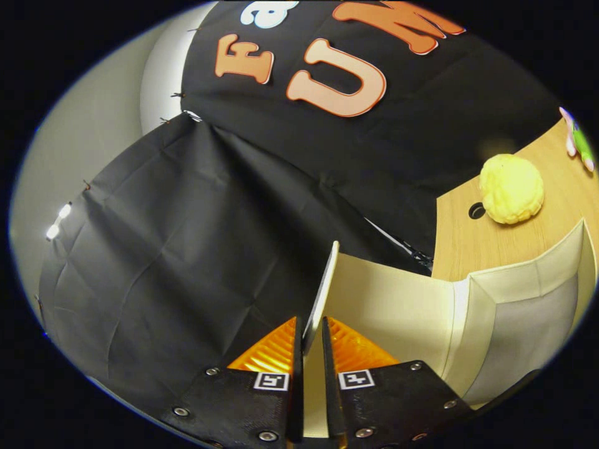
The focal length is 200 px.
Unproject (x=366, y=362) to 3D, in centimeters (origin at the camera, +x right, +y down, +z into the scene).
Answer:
(3.3, 8.0, 7.6)

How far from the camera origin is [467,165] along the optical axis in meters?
0.462

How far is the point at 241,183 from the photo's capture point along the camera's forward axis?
76.6cm

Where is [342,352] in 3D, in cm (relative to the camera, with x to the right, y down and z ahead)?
(2.2, 7.9, 8.8)

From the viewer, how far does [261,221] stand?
708 millimetres

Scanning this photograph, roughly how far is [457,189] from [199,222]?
0.867 metres

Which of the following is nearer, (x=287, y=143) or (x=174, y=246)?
(x=174, y=246)

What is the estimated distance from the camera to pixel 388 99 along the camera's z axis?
1.483ft

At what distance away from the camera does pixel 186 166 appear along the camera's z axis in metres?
0.812

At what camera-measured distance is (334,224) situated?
2.508 ft

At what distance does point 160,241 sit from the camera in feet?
2.144

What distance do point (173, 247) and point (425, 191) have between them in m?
0.963

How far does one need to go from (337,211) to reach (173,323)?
76.7 centimetres

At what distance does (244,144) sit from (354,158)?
0.506 m

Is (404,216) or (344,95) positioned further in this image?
(404,216)

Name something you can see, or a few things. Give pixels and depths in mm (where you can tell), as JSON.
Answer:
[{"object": "yellow lumpy ball", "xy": [510, 189]}, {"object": "cream storage box", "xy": [504, 318]}, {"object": "table", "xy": [466, 243], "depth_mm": 370}, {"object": "bench", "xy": [535, 241]}]

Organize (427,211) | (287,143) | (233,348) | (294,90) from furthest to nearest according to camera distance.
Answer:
(287,143) → (427,211) → (294,90) → (233,348)

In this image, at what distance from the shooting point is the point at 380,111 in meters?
0.503
